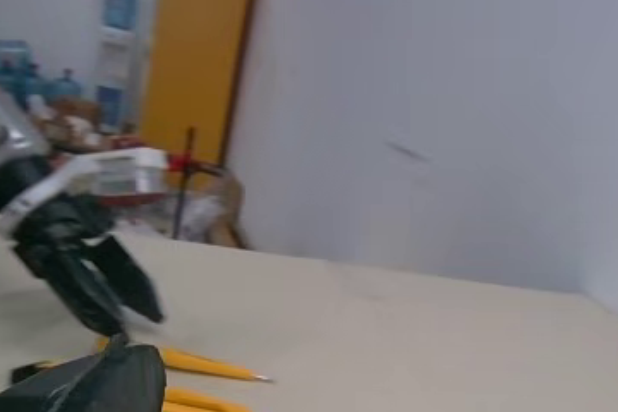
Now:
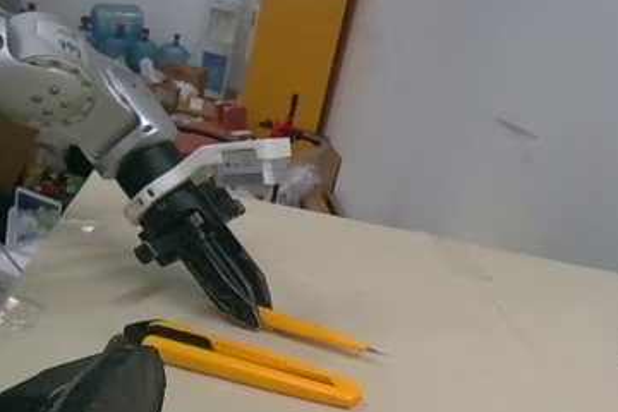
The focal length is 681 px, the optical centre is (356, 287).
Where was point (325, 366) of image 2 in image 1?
[216, 395]
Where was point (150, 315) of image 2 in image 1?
[36, 357]
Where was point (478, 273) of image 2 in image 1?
[370, 295]
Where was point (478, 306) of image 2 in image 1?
[369, 326]
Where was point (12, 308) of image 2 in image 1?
out of view
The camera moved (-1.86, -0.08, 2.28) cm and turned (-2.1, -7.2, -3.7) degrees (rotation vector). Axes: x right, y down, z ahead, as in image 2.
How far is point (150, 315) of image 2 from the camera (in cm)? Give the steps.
Same point in image 1: (36, 357)
Lens distortion: small
Corrected for the turn = (36, 357) rotated by (2.1, 7.2, 3.7) degrees = (133, 312)
Disparity in x = 133 − 150 = -17 px
Pixels from centre = 133 − 356 = -223 px
Depth = (focal length × move right − pixels from centre × move ahead) / disparity = (681 × (-1.86) − (-223) × 2.28) / (-17) = (-1266.66 − (-508.44)) / (-17) = -758.22 / (-17) = 44.6 cm
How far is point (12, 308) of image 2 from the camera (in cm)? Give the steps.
Same point in image 1: out of view, so can't triangulate
Depth ≈ 40.3 cm
